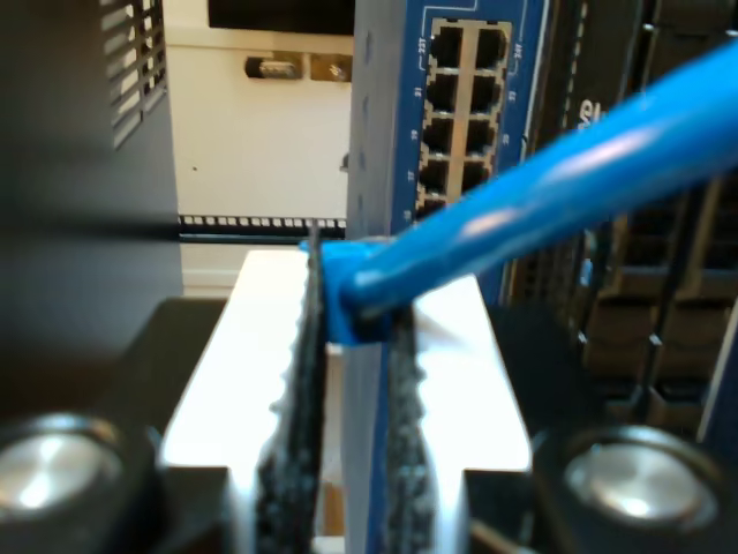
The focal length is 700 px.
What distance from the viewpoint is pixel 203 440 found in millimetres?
68

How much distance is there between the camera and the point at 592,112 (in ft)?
0.740

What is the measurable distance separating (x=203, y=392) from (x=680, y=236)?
0.209 meters

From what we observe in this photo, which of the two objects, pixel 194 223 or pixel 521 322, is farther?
pixel 194 223

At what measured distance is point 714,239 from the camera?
24.3 cm

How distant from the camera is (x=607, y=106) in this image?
0.224 meters

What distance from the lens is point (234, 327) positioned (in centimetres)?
8.8

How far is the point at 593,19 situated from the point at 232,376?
0.182 metres

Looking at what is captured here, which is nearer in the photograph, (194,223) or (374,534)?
(374,534)

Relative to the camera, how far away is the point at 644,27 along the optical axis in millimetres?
214

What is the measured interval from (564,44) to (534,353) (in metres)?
0.162

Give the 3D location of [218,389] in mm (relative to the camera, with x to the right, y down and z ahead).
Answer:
(-17, 12, 76)

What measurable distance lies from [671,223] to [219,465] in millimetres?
212

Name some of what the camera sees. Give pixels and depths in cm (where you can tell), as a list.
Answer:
- blue switch [461,104]: 23.0 cm
- cable [543,191]

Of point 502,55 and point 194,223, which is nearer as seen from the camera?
point 502,55

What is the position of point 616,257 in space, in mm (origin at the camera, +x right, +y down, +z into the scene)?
(83, -6, 246)

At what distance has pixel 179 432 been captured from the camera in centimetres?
6.9

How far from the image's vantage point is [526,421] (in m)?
0.072
